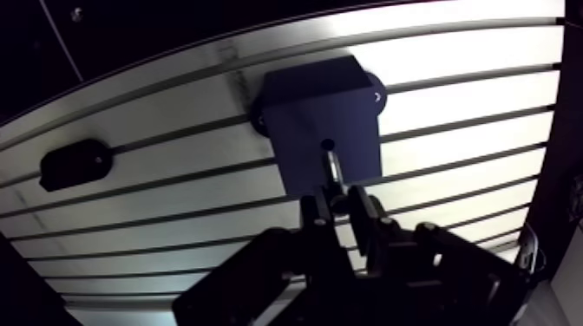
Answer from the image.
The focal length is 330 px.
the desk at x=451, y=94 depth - 28 cm.
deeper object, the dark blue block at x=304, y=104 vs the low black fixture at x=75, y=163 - The low black fixture.
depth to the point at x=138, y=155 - 32 cm.
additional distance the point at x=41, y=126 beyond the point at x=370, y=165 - 6 cm.
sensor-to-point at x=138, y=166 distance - 32 cm.
